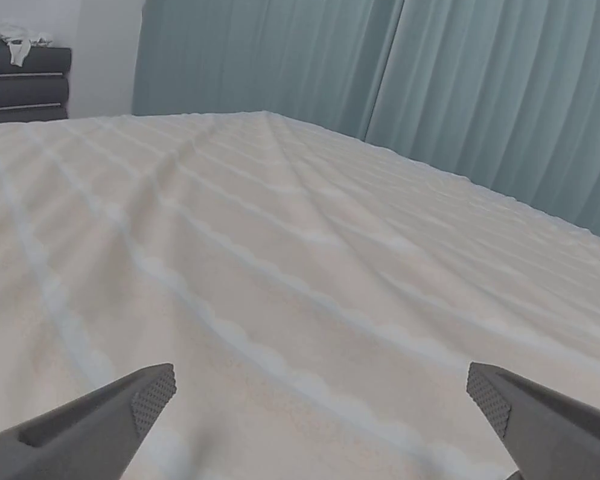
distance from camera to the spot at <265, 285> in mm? 242 mm
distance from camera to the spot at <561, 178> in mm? 973 mm
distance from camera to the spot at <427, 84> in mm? 1095 mm
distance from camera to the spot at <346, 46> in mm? 1181 mm
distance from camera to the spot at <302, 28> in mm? 1235 mm
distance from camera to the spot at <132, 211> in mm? 282 mm
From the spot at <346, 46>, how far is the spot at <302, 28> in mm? 237 mm
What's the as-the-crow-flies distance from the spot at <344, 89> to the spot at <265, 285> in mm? 1239 mm
